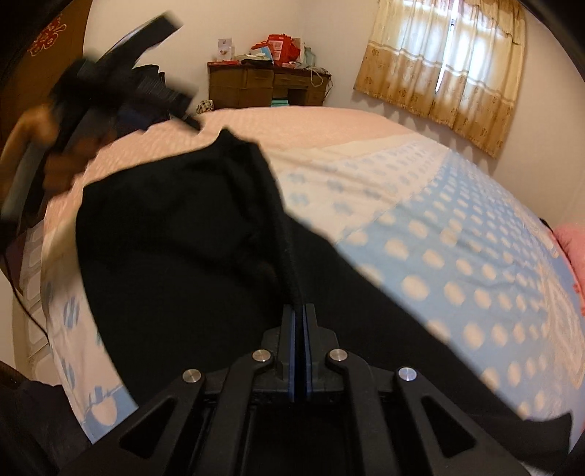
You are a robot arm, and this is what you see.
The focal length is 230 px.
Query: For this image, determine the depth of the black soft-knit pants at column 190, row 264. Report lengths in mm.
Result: 170 mm
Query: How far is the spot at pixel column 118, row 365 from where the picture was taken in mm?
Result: 102 mm
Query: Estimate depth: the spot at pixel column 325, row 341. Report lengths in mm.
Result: 86 mm
